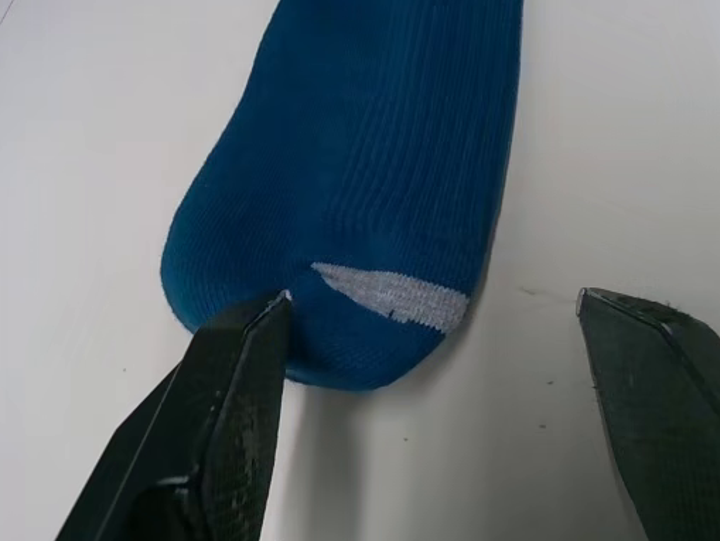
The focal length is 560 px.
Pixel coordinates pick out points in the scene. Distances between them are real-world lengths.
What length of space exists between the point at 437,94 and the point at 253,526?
0.288 feet

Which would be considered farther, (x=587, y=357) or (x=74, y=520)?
(x=587, y=357)

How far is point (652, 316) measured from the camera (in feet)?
0.244

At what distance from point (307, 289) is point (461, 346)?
1.19 inches

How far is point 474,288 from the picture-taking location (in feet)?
0.345

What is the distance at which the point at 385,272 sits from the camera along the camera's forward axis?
4.24 inches

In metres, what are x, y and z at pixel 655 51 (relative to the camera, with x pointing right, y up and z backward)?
(0.061, 0.045, -0.110)

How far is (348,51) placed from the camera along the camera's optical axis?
0.444 ft

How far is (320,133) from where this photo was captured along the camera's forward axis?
12.4 cm

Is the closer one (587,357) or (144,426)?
(144,426)

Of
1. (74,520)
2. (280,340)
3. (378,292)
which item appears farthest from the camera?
(378,292)

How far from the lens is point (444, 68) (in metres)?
0.118

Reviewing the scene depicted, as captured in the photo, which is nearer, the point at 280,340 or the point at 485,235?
the point at 280,340

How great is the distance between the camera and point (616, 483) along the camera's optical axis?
0.086 m

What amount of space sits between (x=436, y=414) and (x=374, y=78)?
0.245 feet

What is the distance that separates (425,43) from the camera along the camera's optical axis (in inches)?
4.80

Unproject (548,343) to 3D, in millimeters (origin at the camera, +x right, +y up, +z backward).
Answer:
(33, -13, -98)

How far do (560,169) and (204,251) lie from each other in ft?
0.234

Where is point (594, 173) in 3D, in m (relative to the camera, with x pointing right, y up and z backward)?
(0.045, 0.019, -0.106)

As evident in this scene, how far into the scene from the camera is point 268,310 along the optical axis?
0.271ft

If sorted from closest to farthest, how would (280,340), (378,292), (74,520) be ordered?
(74,520), (280,340), (378,292)

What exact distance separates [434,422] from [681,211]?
0.059m

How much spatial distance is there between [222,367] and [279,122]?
70 millimetres
